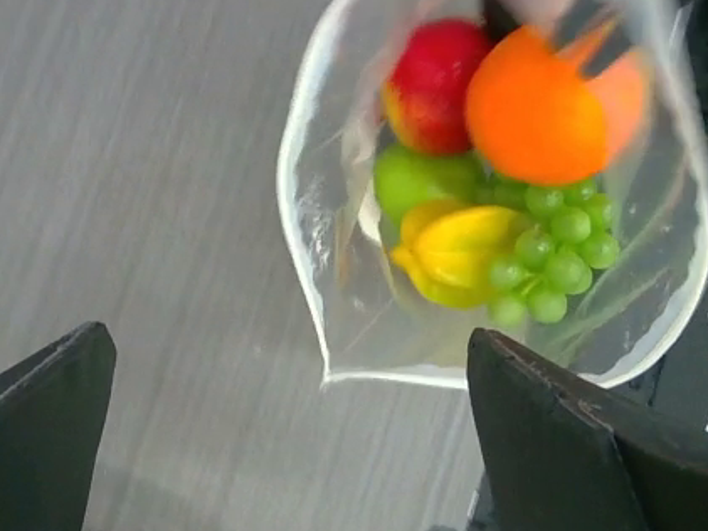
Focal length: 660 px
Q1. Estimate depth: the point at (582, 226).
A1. About 0.300 m.

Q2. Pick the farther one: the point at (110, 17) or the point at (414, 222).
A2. The point at (110, 17).

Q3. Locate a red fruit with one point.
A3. (439, 78)

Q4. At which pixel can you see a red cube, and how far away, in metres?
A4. Not in the image.

